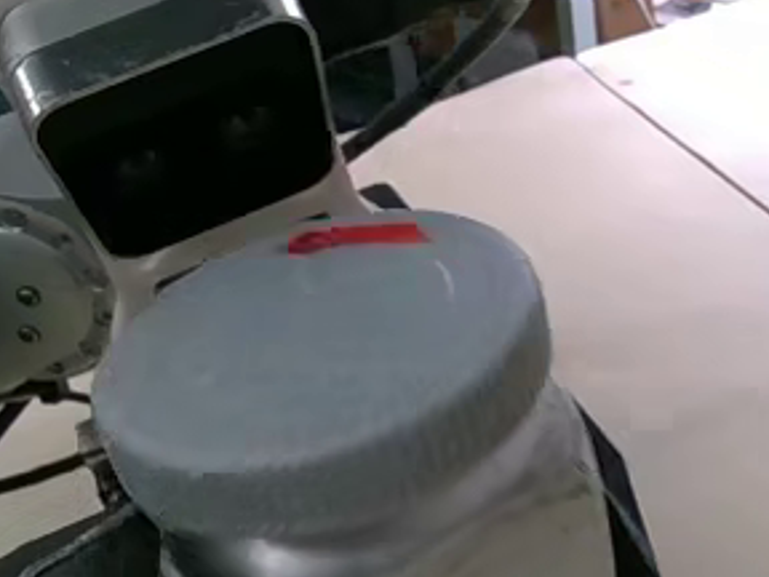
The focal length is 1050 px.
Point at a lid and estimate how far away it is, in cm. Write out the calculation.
Pixel: (324, 375)
Edge pixels: (110, 449), (543, 305)
Size in pixels = sqrt((543 - 110)^2 + (449 - 305)^2) = 456 px
Physical size: about 4.1 cm
Depth = focal length * physical size / size in pixels = 1050 * 4.1 / 456 = 9.4 cm
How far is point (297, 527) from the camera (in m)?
0.087
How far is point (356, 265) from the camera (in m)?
0.110
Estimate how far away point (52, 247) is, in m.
0.241
